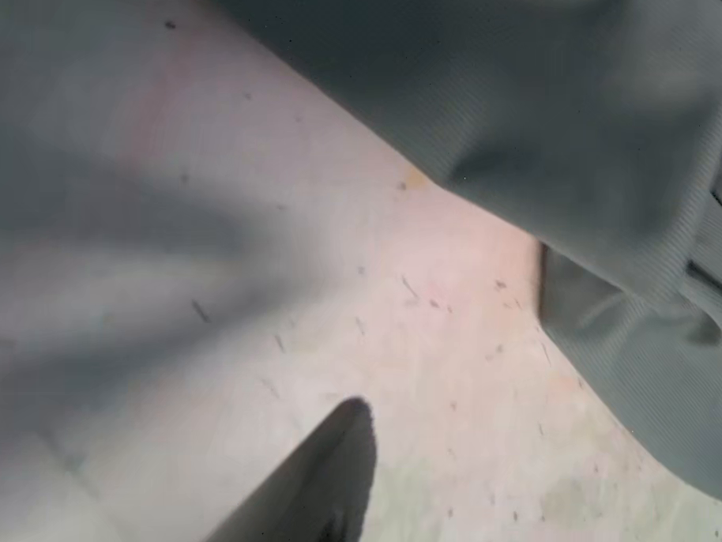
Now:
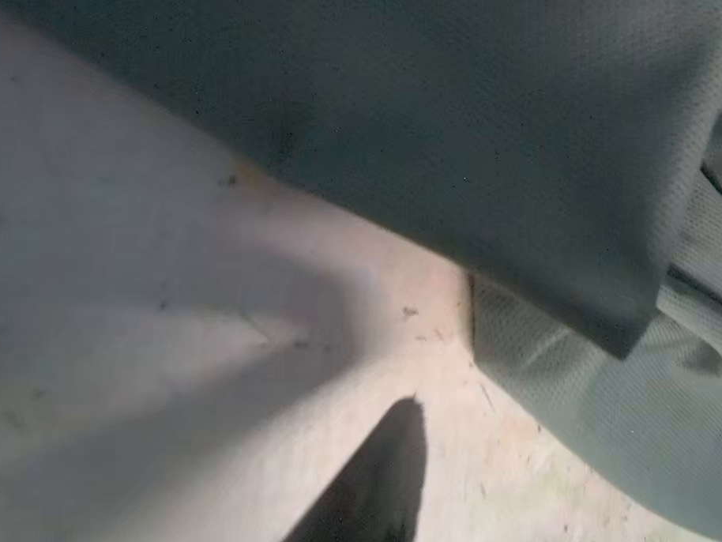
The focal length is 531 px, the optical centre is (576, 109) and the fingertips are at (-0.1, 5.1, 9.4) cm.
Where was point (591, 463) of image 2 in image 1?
[617, 416]
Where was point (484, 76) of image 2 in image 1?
[568, 115]
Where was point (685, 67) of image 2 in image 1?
[702, 111]
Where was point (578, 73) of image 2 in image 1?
[631, 114]
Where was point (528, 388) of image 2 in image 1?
[577, 348]
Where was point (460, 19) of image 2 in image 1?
[554, 76]
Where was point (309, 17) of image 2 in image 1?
[462, 77]
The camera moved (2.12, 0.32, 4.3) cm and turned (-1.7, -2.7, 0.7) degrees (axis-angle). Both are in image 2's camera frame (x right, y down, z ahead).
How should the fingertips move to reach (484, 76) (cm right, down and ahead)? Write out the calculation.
Same point in image 1: (568, 115)
Lens distortion: small
Corrected for the turn = (568, 115) rotated by (1.7, 2.7, -0.7) degrees = (593, 99)
Shift in x = 593 - 484 = 109 px
Pixels from centre = 593 - 576 = 17 px
Depth = (focal length · move right - pixels from centre · move ahead) / shift = (531 · 2.12 - 17 · 4.3) / 109 = (1125.72 - 73.1) / 109 = 1052.62 / 109 = 9.7 cm
Right of the camera = (x - centre x) · depth / focal length = (484 - 576) · 9.7 / 531 = -1.7 cm
Down from the camera = (y - centre y) · depth / focal length = (76 - 109) · 9.7 / 531 = -0.6 cm
Offset = (right, down, depth) - fingertips = (-1.7, -0.6, 9.7) - (-0.1, 5.1, 9.4) = (-1.6, -5.7, 0.3) cm
Would closing now pinch that exact spot? no
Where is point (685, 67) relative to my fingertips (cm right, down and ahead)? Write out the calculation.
Same point in image 1: (702, 111)
Lens distortion: small
Corrected for the turn = (702, 111) rotated by (1.7, 2.7, -0.7) degrees = (729, 93)
Shift in x = 729 - 685 = 44 px
Pixels from centre = 729 - 576 = 153 px
Depth = (focal length · move right - pixels from centre · move ahead) / shift = (531 · 2.12 - 153 · 4.3) / 44 = (1125.72 - 657.9) / 44 = 467.82 / 44 = 10.6 cm
Right of the camera = (x - centre x) · depth / focal length = (685 - 576) · 10.6 / 531 = 2.2 cm
Down from the camera = (y - centre y) · depth / focal length = (67 - 109) · 10.6 / 531 = -0.8 cm
Offset = (right, down, depth) - fingertips = (2.2, -0.8, 10.6) - (-0.1, 5.1, 9.4) = (2.3, -5.9, 1.2) cm
Would closing now pinch that exact spot? no
